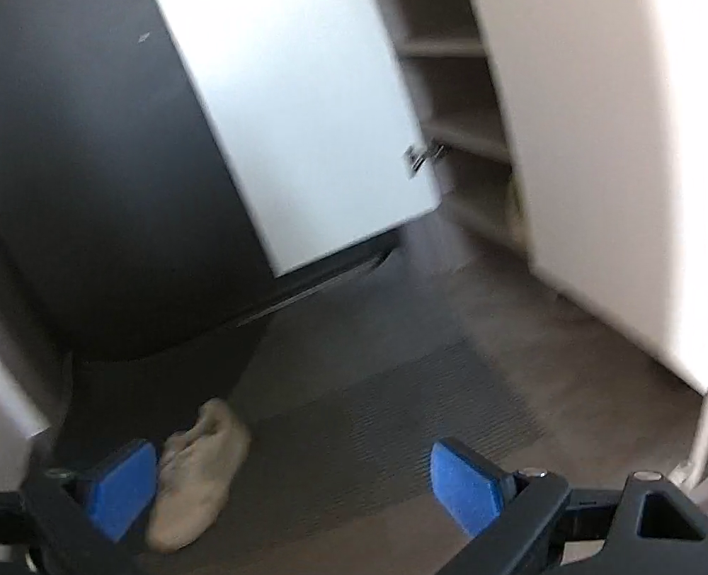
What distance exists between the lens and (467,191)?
113.1 centimetres

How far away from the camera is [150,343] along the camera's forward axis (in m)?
1.299

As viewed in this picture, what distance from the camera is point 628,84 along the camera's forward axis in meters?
0.452

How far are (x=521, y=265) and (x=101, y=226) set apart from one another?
0.989 m

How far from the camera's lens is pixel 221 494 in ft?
2.659

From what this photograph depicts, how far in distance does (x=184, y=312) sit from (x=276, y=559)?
747 mm

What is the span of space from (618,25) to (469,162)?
0.693m

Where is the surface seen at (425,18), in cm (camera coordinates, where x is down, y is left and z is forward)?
(-54.8, -15.6, 97.1)

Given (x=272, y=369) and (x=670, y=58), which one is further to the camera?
(x=272, y=369)

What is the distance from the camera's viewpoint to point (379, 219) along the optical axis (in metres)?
1.126

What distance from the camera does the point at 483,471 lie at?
0.349 ft

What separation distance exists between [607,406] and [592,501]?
0.785m

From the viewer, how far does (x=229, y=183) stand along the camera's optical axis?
3.897 feet

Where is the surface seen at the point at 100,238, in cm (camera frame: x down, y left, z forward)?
(-12.8, 60.7, 116.7)

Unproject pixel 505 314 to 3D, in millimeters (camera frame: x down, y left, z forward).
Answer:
(51, -309, 1043)

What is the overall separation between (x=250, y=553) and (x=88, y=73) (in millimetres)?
1041

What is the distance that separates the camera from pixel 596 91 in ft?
1.658

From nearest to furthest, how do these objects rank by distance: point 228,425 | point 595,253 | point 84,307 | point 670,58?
point 670,58
point 595,253
point 228,425
point 84,307

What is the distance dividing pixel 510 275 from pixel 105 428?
100.1 centimetres

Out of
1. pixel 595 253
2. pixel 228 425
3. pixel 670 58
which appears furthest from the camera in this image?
pixel 228 425

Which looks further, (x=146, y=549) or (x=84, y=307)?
(x=84, y=307)

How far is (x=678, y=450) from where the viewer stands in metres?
0.646
